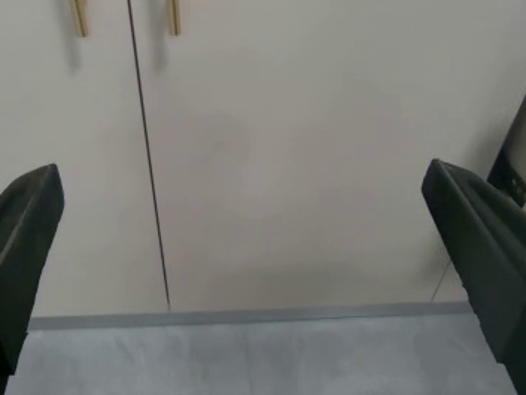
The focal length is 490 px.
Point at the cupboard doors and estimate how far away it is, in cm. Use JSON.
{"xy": [300, 106], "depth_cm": 47.5}
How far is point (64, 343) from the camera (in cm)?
76.8
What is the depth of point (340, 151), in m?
0.513
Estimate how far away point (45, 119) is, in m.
0.473
